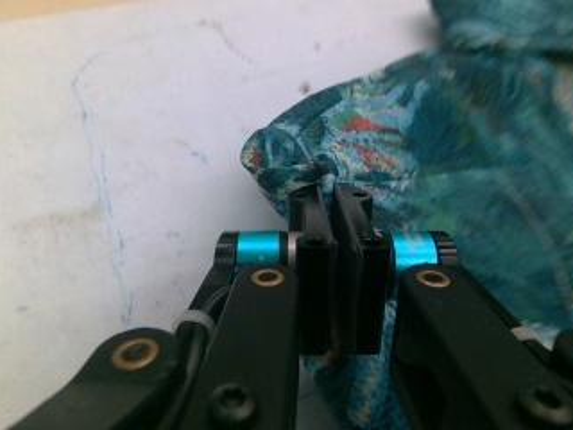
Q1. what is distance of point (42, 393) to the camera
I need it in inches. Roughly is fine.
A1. Around 4 inches

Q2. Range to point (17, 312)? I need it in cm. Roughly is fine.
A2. Around 11 centimetres

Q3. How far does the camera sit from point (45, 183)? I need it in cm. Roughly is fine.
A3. Around 14 centimetres

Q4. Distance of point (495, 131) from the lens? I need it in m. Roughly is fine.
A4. Around 0.15 metres

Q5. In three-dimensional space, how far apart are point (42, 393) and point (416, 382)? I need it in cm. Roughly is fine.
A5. Around 10 centimetres

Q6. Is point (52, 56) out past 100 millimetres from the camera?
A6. Yep

